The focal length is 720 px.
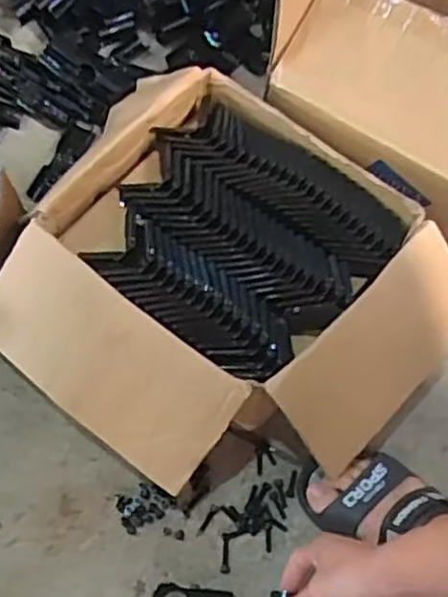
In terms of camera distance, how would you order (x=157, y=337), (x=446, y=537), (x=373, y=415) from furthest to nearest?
(x=373, y=415) → (x=157, y=337) → (x=446, y=537)

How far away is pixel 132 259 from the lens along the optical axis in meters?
0.771

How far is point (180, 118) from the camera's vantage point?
89.0 cm

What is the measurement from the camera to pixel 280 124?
2.769 ft

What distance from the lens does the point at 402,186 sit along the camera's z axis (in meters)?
0.820

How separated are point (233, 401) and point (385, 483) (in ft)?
0.613

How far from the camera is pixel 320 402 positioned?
0.716 metres

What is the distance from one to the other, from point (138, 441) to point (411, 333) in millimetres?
319

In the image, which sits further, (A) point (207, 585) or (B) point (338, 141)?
(B) point (338, 141)

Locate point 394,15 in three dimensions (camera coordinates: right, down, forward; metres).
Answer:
(0.180, -0.297, 0.798)

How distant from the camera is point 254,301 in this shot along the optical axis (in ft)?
2.473

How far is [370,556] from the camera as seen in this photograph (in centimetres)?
56.2

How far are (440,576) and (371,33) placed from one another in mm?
569

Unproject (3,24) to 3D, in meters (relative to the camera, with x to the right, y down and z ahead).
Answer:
(-0.313, -0.385, 1.049)

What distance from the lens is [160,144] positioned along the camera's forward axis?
862 millimetres

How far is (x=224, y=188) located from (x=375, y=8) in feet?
0.814

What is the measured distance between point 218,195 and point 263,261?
3.75 inches

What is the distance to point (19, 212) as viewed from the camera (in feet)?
2.882

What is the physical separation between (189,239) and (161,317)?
107 mm

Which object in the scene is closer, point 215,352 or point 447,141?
point 215,352

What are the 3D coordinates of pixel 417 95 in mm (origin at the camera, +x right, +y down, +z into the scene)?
(206, -213, 792)

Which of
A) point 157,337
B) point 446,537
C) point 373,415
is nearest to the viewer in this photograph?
point 446,537
